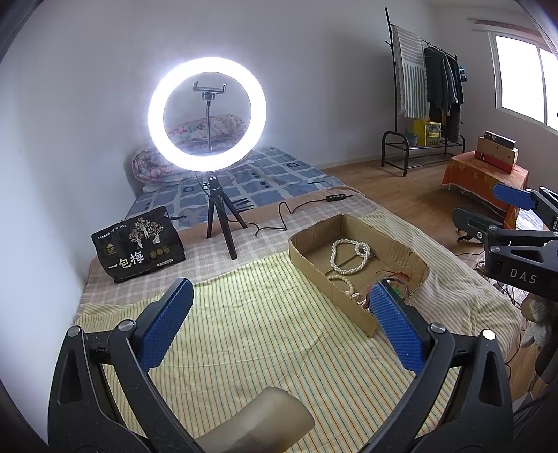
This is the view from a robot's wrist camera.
The z-distance from the camera to the spot at [409, 143] is 171.6 cm.
Of the spot at [243, 113] and the spot at [318, 192], the one in front from the camera's view is the spot at [243, 113].
The estimated depth of the spot at [455, 282] from the camera is 34.0 cm.
Between the spot at [409, 143] and the spot at [455, 282], the distance is 185.4 cm.
The distance between the lens and the spot at [442, 151] is 232.5 cm.
The z-distance from the camera to the spot at [149, 84] is 114.4 cm.
